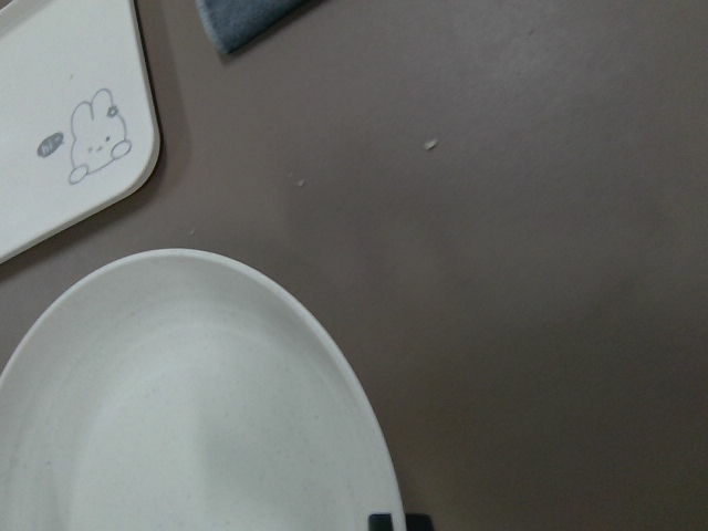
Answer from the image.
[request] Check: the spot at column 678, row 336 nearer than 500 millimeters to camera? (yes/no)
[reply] yes
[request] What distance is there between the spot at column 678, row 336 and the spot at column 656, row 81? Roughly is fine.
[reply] 114 millimeters
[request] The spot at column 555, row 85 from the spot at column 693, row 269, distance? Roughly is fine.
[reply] 105 millimeters
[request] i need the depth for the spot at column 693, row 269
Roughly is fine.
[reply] 210 millimeters
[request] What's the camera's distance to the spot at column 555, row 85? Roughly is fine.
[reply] 247 millimeters
